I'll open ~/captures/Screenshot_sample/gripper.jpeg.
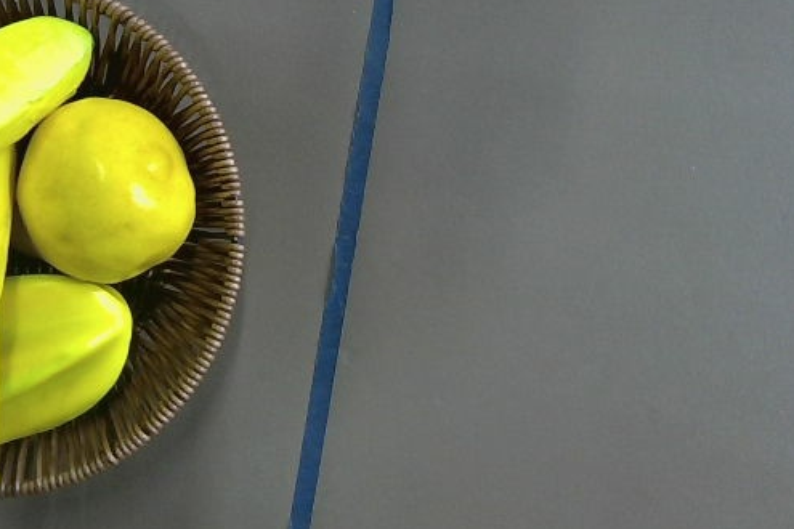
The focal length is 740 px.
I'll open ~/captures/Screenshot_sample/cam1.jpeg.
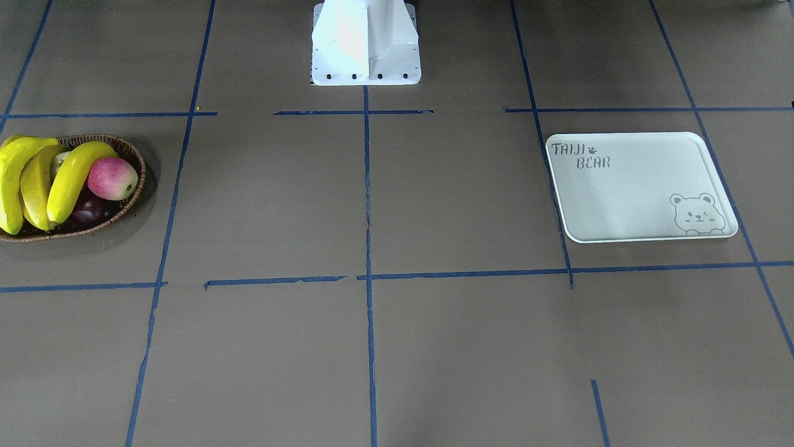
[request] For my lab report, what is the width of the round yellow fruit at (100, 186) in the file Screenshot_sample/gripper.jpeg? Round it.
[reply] 7 cm
